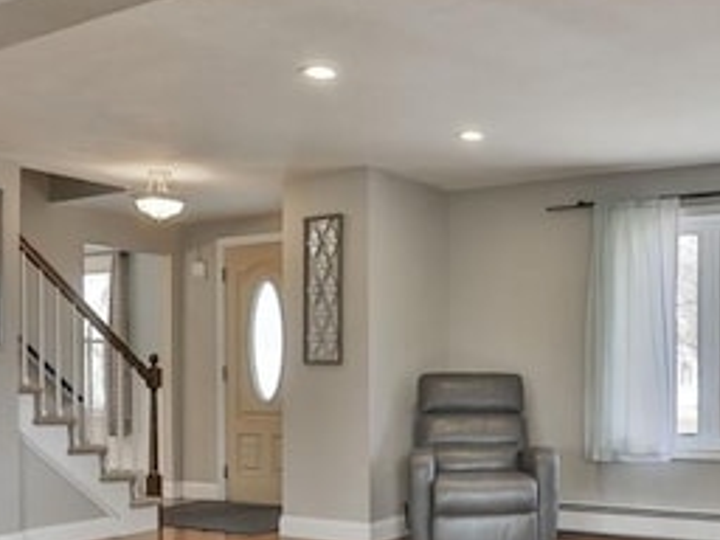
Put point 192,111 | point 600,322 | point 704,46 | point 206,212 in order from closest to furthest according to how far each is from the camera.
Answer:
point 704,46
point 192,111
point 600,322
point 206,212

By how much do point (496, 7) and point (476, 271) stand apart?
11.2 ft

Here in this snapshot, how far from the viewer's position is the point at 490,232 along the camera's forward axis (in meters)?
6.56

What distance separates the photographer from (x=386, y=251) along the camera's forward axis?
20.3ft

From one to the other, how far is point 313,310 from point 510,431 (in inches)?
60.8

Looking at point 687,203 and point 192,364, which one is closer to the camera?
point 687,203

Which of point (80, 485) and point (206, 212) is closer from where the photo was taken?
point (80, 485)

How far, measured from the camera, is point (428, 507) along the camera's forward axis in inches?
200

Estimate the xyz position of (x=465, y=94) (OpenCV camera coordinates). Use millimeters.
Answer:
(514, -814, 4397)

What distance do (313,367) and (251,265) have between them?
1948 millimetres

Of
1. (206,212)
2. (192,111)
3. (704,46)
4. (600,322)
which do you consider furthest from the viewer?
(206,212)

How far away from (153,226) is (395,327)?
3.05 m

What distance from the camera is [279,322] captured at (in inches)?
305

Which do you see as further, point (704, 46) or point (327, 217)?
point (327, 217)

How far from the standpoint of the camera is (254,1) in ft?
11.2

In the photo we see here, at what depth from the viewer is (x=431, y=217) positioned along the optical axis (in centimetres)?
665

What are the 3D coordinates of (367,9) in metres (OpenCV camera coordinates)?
(0.05, -0.91, 3.43)

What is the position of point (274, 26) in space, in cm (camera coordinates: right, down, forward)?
(-28, -88, 364)

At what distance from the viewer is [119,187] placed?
22.9 feet

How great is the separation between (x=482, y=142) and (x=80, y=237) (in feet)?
12.7

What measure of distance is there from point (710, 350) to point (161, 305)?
488cm

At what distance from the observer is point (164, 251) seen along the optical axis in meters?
8.45

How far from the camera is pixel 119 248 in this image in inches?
320
